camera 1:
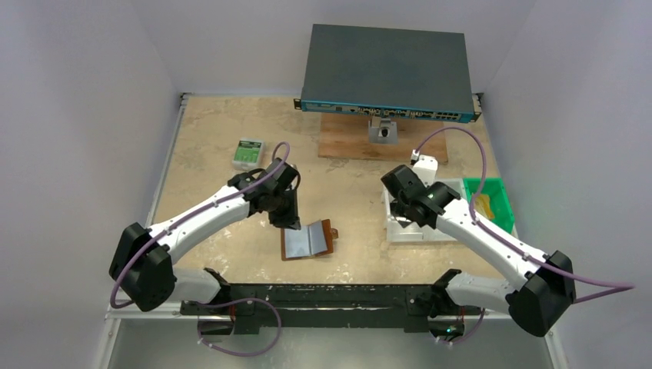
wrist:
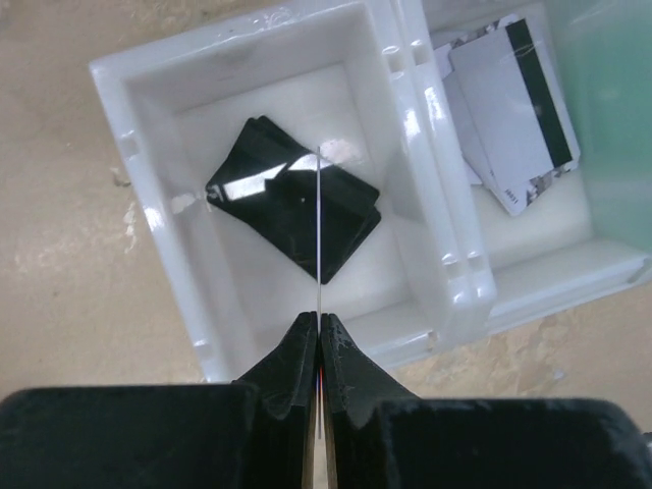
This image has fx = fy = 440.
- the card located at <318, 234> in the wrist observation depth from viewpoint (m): 0.254
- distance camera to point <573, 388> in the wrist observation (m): 0.289
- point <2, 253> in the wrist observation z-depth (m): 0.248
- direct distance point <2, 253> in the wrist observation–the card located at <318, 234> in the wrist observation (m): 0.179
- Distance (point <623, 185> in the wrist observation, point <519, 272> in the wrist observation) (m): 0.071
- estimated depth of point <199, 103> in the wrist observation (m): 0.238
